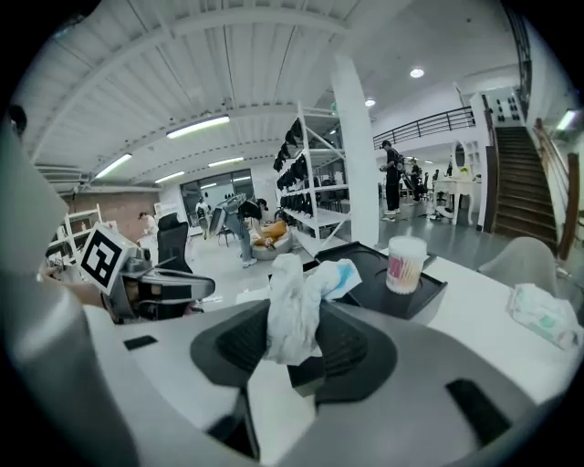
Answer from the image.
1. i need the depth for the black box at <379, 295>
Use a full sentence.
The black box at <379, 295> is at a depth of 0.18 m.
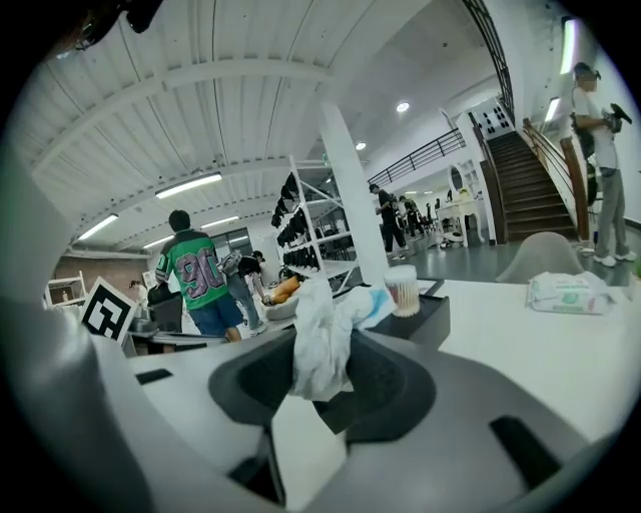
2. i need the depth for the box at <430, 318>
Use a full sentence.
The box at <430, 318> is at a depth of 0.18 m.
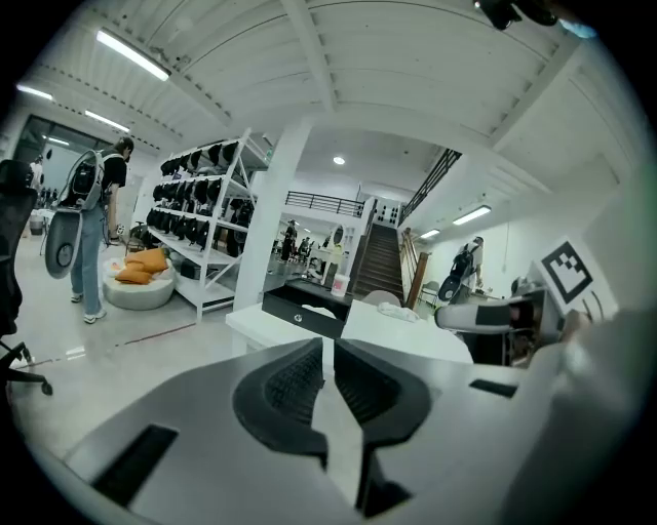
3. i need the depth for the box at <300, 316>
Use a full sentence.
The box at <300, 316> is at a depth of 0.39 m.
